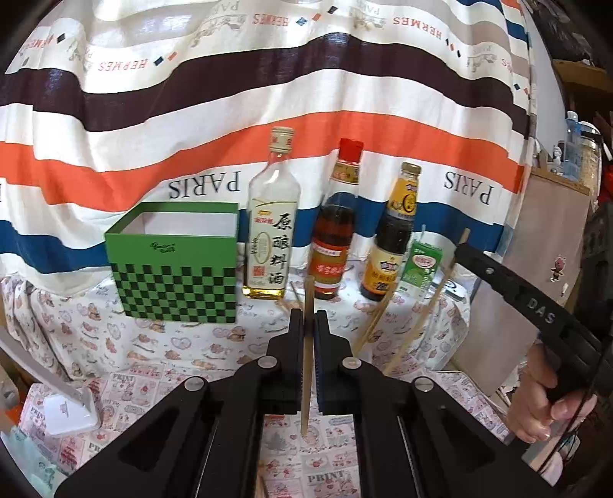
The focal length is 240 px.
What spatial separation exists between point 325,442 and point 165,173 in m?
0.47

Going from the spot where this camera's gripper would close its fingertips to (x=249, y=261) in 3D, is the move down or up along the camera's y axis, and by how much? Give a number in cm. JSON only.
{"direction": "up", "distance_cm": 2.7}

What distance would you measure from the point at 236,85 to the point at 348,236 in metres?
0.28

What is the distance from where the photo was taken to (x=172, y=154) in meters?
0.26

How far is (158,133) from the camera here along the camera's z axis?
22.4 centimetres

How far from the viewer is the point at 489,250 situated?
1.297ft

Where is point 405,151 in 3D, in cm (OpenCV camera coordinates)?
(15.8, -16.4, 32.1)

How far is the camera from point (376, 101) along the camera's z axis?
29.5 cm

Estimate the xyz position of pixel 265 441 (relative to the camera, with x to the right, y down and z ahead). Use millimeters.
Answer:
(-60, 281, 271)

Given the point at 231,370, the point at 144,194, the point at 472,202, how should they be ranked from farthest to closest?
the point at 231,370, the point at 472,202, the point at 144,194

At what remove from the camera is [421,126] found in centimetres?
30.2

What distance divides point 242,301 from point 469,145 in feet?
1.60

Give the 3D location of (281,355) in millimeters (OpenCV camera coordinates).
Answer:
(-9, 39, 85)

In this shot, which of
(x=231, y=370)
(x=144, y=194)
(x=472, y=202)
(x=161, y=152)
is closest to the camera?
(x=161, y=152)

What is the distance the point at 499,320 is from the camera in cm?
37.4

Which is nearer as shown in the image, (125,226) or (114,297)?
(125,226)

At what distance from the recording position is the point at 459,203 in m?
0.37

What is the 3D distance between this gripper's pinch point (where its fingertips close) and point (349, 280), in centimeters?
34.8

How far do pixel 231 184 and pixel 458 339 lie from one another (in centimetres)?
62.6

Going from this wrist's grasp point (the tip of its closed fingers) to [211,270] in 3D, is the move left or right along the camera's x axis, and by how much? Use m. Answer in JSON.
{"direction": "left", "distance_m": 0.111}

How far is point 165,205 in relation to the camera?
33.4 centimetres

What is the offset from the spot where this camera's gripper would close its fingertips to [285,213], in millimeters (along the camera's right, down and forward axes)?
(-26, -90, 179)

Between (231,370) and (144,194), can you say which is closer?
(144,194)

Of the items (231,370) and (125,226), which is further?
(231,370)

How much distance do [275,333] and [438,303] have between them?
34.8 cm

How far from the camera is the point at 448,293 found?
0.46 meters

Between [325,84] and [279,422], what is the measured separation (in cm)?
50.9
